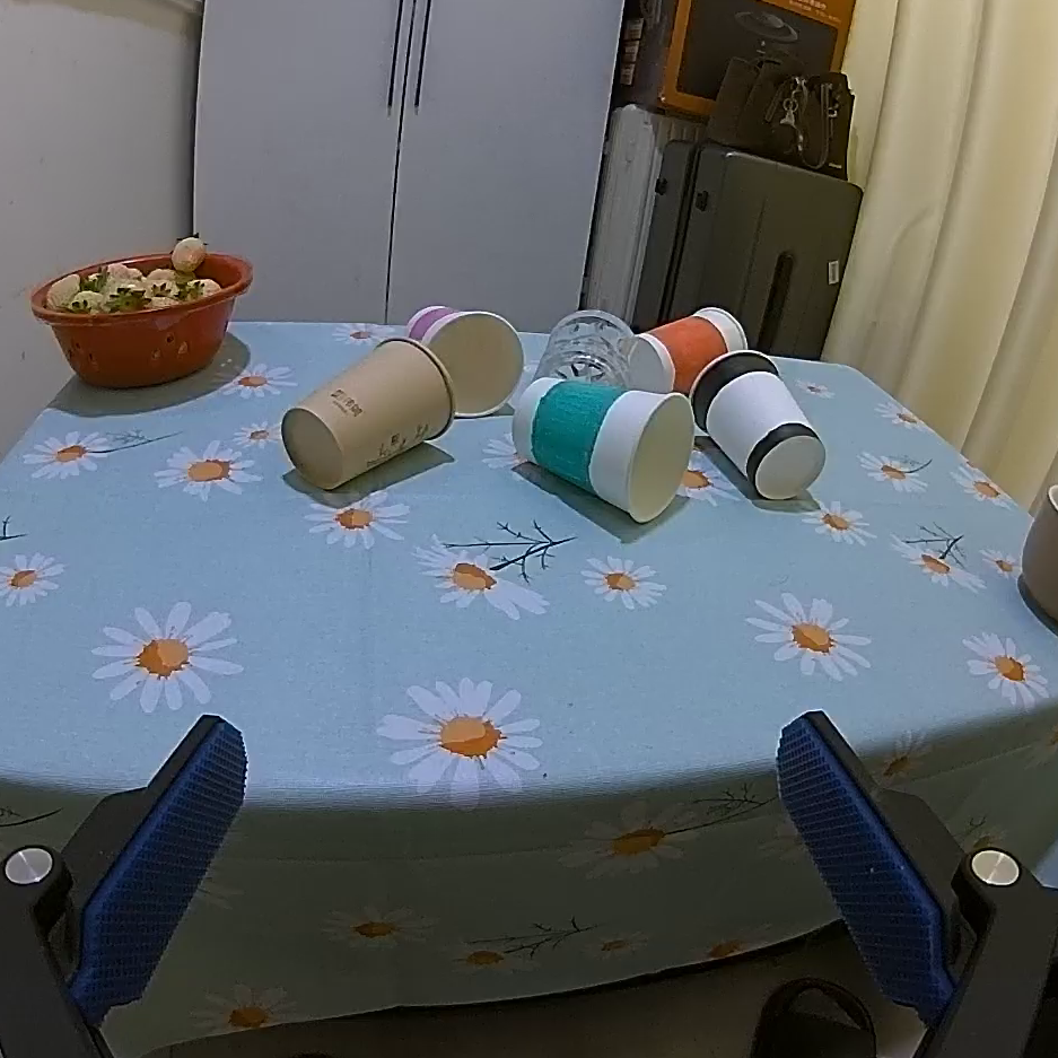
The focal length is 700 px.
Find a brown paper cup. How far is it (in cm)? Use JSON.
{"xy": [384, 405], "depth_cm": 38.2}
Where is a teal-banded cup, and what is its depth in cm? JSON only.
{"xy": [610, 442], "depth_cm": 37.3}
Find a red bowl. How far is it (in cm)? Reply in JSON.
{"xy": [114, 349], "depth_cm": 43.1}
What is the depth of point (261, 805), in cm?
22.1
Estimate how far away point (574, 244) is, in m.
1.698
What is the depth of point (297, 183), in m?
1.485
